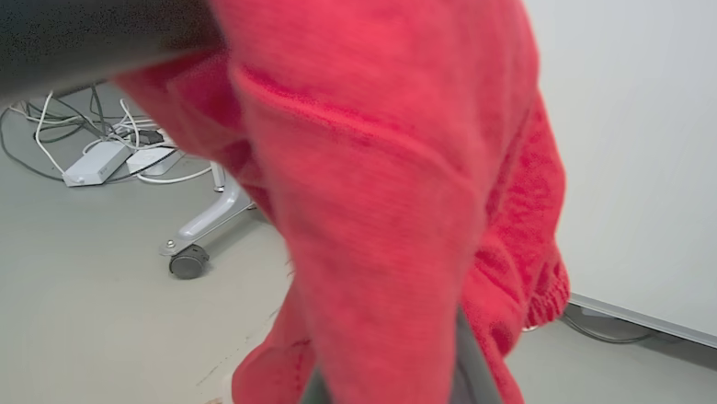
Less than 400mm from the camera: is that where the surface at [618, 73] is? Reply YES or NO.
NO
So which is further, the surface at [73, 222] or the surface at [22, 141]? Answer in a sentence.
The surface at [22, 141] is further away.
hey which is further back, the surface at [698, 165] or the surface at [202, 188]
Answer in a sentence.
The surface at [202, 188] is more distant.
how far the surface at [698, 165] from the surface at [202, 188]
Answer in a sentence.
It's about 989mm.
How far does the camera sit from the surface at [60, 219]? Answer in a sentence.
That's 1021mm.
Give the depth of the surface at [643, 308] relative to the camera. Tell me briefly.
Roughly 587mm.
